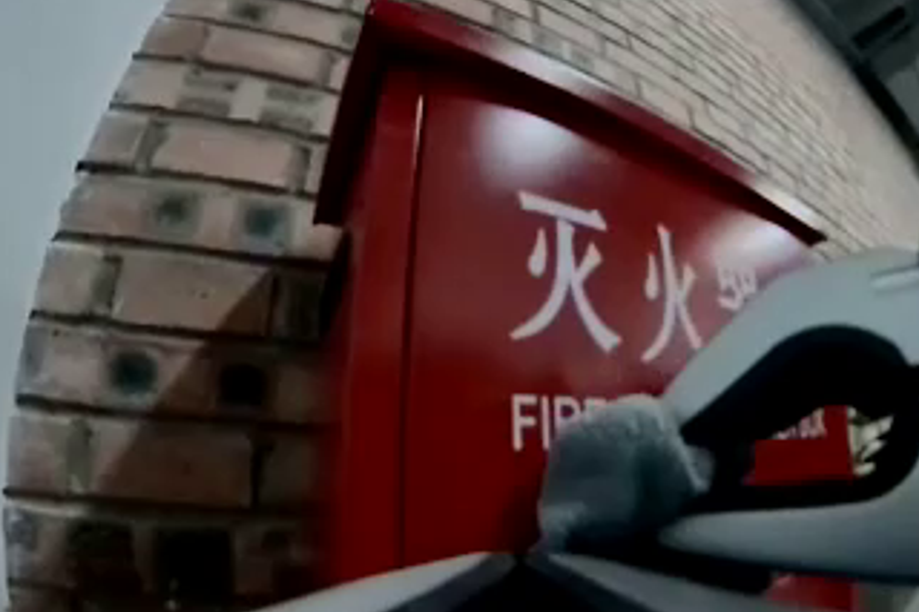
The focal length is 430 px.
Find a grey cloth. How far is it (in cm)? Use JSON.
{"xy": [624, 472], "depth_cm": 11.0}
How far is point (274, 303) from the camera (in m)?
0.292
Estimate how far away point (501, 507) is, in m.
0.126
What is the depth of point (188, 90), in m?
0.288
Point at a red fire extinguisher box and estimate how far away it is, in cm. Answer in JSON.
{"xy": [547, 248], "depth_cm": 15.8}
